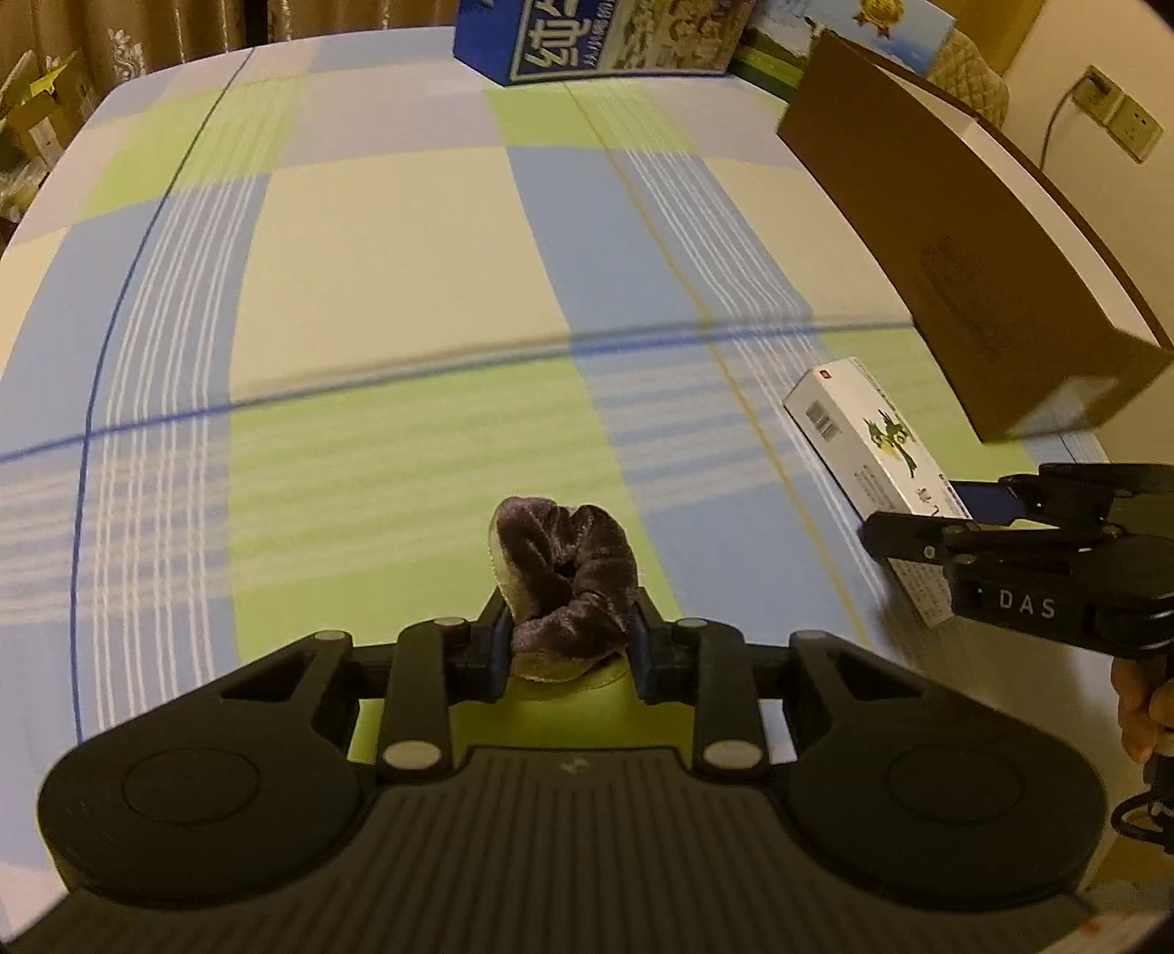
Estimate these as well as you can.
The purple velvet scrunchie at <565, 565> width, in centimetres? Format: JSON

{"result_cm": 3.6}

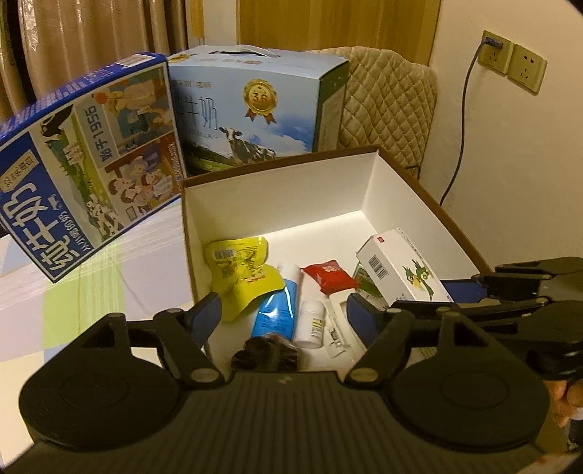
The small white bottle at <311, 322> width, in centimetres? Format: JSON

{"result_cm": 2.8}

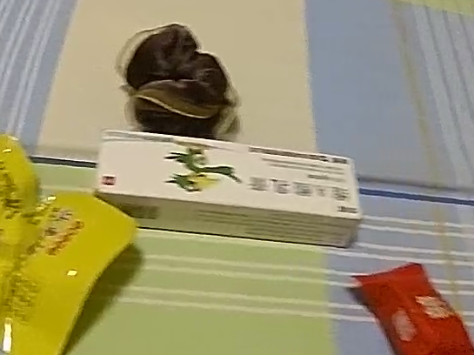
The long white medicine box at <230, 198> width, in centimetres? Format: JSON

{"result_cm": 4.4}

